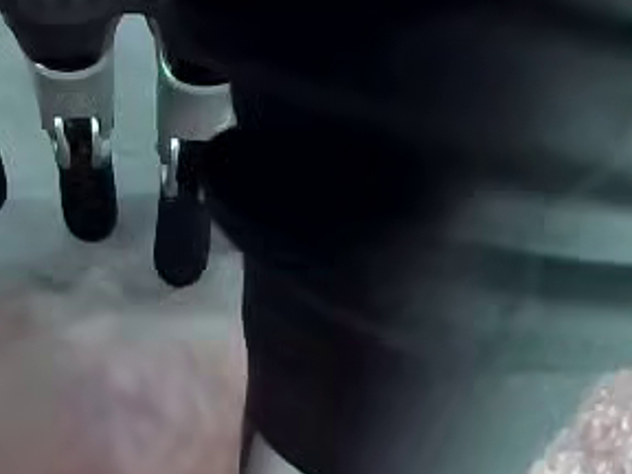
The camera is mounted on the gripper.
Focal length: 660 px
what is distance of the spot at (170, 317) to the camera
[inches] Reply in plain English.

Approximately 6.0 inches.

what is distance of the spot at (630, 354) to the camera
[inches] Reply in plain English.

Approximately 2.4 inches.

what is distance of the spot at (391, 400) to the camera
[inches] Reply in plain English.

Approximately 2.4 inches.

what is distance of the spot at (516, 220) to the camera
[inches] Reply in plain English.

Approximately 2.1 inches.

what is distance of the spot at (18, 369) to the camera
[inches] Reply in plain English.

Approximately 6.1 inches.

